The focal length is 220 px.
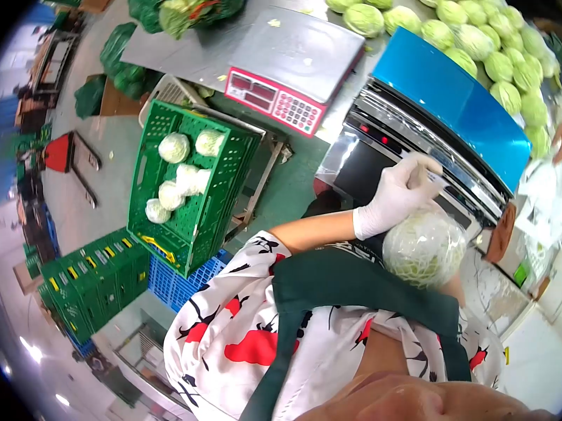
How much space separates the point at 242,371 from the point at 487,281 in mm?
1003

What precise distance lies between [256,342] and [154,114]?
839 millimetres

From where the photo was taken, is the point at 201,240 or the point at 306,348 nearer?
the point at 306,348

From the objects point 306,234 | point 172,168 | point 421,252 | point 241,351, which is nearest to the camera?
point 241,351

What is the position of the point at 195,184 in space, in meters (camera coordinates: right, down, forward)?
(-0.339, -0.103, 0.802)

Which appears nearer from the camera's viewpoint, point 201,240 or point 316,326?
point 316,326

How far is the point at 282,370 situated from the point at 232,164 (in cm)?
65.9

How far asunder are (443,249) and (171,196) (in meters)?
0.897

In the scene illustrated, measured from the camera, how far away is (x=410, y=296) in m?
0.200

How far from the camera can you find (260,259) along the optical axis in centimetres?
29.6

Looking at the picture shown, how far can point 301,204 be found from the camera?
1.352 m

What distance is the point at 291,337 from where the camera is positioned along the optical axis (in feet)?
0.582

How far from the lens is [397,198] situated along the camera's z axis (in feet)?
0.837

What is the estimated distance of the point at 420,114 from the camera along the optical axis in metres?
0.353

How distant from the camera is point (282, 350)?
16.2 cm

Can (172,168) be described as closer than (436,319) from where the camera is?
No

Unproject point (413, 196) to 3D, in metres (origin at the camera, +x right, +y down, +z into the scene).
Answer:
(0.174, -0.019, 0.247)

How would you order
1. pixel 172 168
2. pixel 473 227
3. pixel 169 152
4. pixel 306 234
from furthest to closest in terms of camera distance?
pixel 172 168 → pixel 169 152 → pixel 473 227 → pixel 306 234

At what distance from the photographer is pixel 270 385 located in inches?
5.41

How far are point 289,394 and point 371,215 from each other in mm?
250

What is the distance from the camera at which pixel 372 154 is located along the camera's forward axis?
1.523ft

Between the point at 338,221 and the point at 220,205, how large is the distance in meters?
0.563

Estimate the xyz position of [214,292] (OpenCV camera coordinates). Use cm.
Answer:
(-7.1, 8.6, 21.0)
